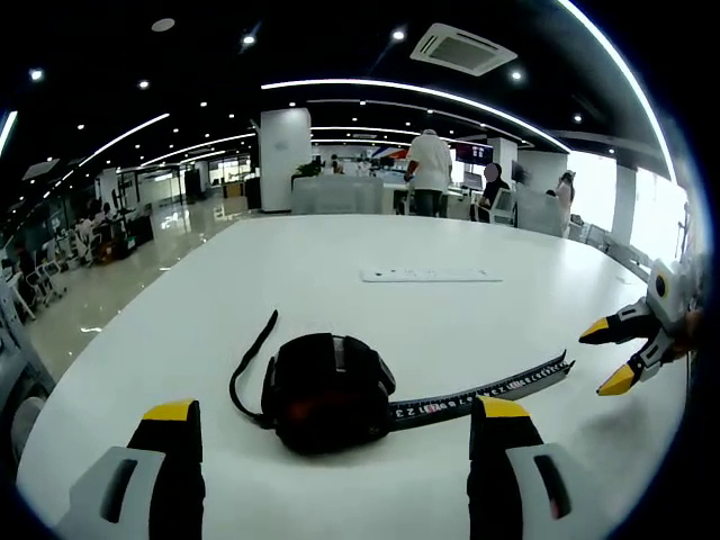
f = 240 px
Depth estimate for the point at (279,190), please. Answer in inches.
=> The camera is 202.6 in from the point at (279,190).
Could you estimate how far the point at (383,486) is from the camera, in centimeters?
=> Depth: 12.0 cm.
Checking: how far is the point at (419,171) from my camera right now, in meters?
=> Somewhere near 2.625 m.
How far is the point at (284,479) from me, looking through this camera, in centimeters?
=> Somewhere near 12.3 cm.
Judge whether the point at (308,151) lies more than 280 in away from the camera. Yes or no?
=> No.
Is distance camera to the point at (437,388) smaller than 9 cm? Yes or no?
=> No.
